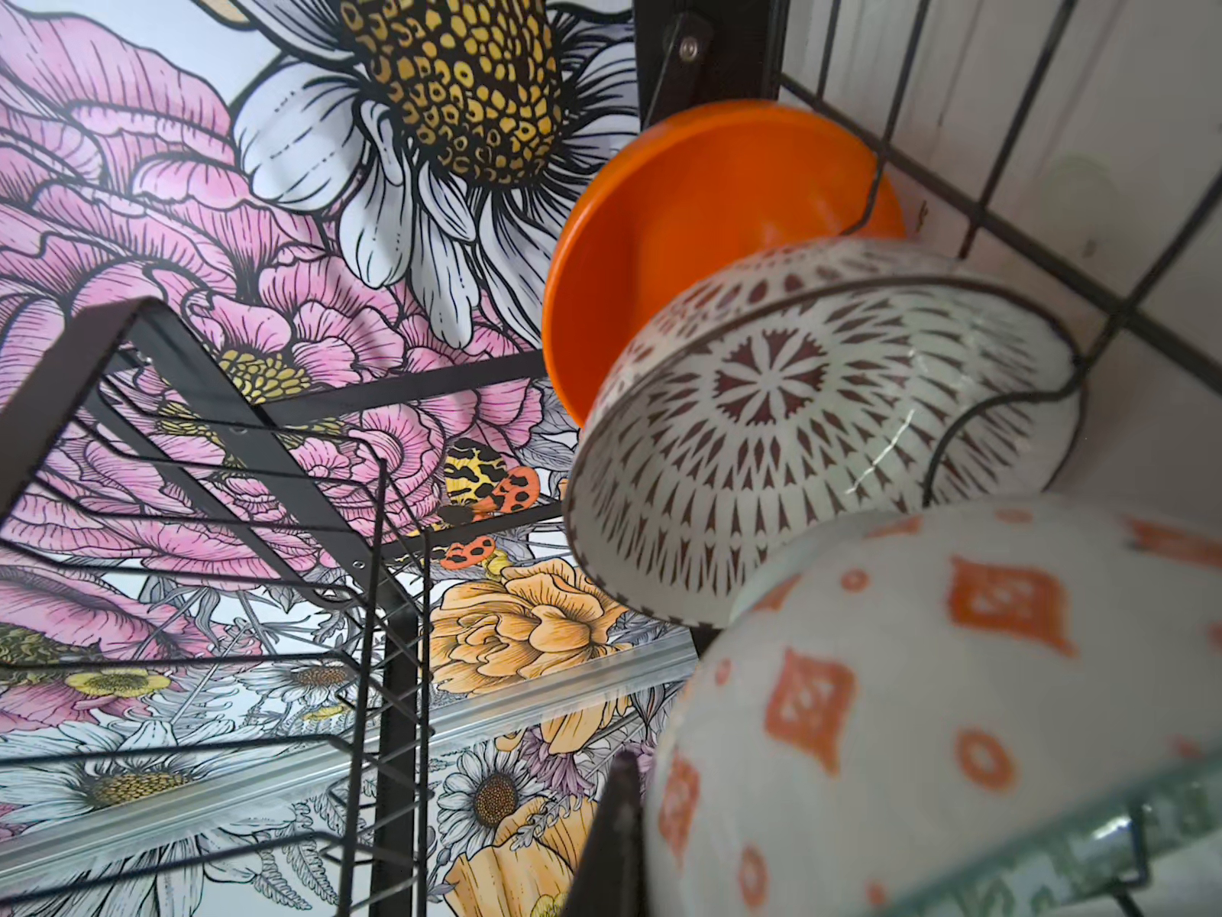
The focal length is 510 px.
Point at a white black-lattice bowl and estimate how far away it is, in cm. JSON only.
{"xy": [780, 399], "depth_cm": 14.9}
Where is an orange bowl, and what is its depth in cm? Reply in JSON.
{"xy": [739, 179], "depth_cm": 14.7}
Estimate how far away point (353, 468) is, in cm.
35.3
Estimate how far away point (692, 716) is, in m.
0.07
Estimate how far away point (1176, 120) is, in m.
0.08
